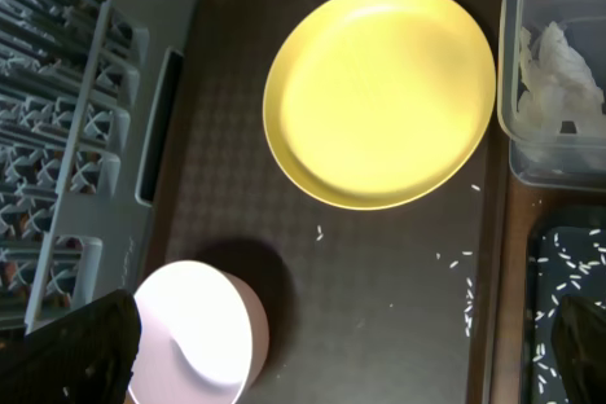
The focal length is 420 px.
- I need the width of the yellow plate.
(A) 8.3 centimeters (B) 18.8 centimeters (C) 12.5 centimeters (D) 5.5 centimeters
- B
